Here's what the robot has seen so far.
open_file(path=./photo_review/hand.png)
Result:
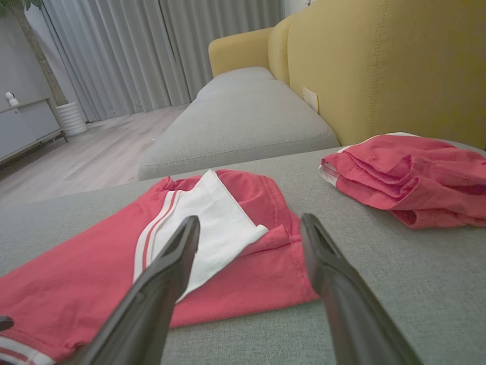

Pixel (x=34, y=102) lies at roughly 245.8 centimetres from the camera.
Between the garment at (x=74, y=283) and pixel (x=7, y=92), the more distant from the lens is pixel (x=7, y=92).
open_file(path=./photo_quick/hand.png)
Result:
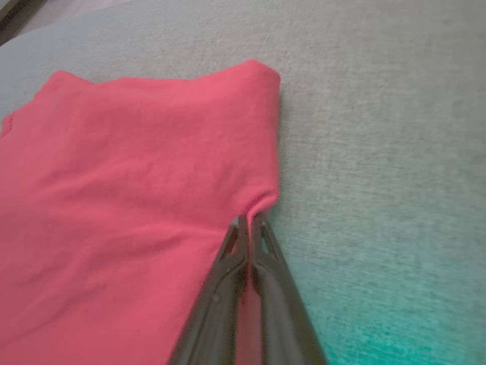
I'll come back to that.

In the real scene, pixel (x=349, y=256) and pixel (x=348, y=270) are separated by 0.5 centimetres, point to point.
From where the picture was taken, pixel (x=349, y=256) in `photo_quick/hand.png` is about 9.4 centimetres away.
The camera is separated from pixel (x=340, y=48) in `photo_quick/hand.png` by 14.8 centimetres.
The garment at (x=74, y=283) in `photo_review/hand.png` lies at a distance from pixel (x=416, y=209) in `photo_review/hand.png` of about 30.6 centimetres.
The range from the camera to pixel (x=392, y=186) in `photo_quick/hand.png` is 10.1 centimetres.
